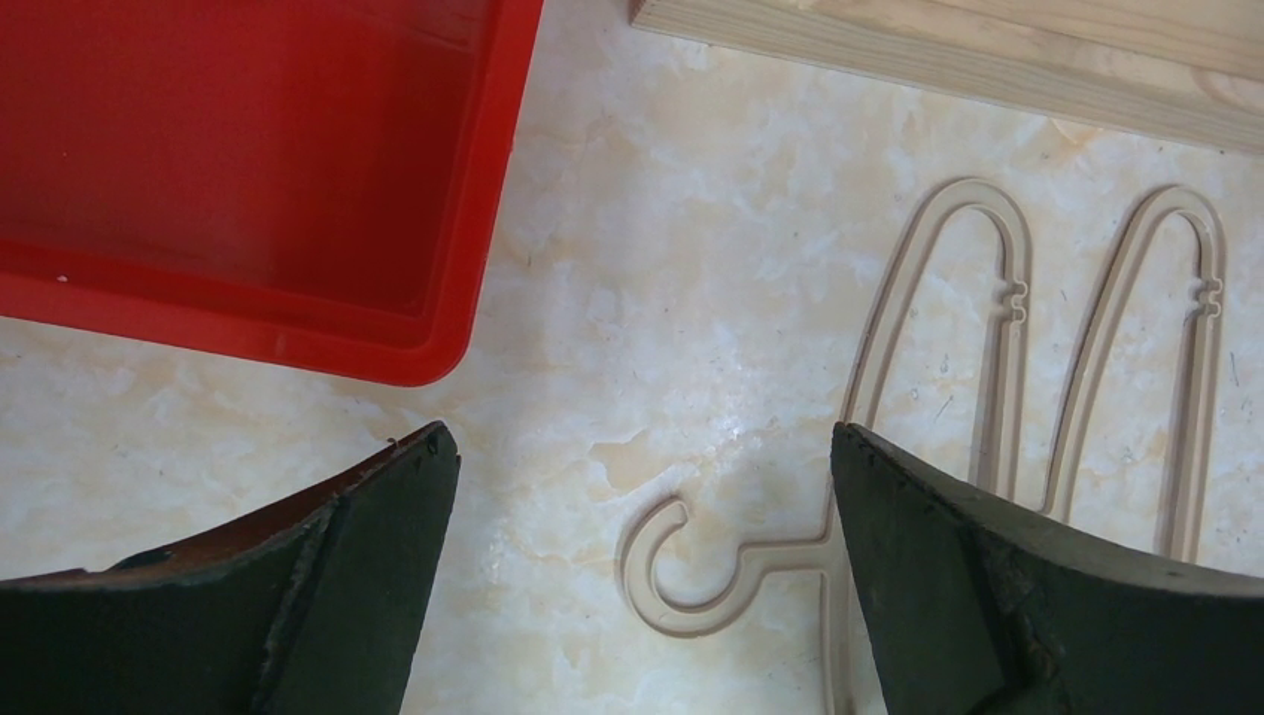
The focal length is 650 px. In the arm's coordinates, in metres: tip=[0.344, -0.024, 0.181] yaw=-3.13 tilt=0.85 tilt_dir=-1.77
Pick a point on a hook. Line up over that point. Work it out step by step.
Hook: pixel (641, 577)
Where the gripper would land: (564, 384)
Error right in the image ≈ 0.040 m
Error up in the image ≈ -0.100 m
Image right, in the arm's axes = (cos(yaw), sin(yaw)) = (cos(-3.13), sin(-3.13)) = (-1.000, -0.012)
Image up, in the arm's axes = (-sin(yaw), cos(yaw)) = (0.012, -1.000)
Move = error right * image right + error up * image up = 0.040 * (-1.000, -0.012) + (-0.100) * (0.012, -1.000) = (-0.041, 0.100) m
Goal = tip + move = (0.344, -0.024) + (-0.041, 0.100) = (0.303, 0.076) m
Length of the move = sqrt((-0.041)^2 + 0.100^2) = 0.108 m
Lined up already (within 0.02 m)? 0.108 >= 0.02, so no
